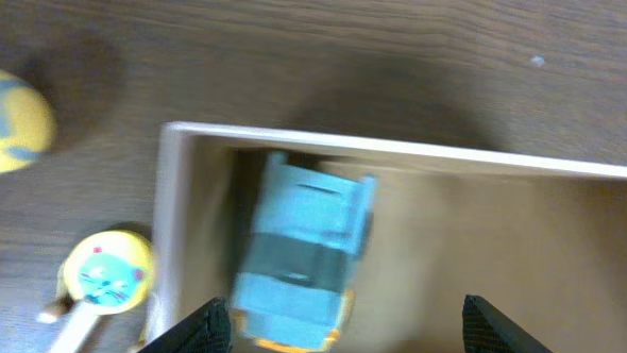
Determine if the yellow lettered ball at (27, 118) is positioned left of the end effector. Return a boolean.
true
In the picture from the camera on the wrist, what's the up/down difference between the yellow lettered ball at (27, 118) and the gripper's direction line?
30 mm up
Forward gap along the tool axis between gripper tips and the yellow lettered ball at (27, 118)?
approximately 109 mm
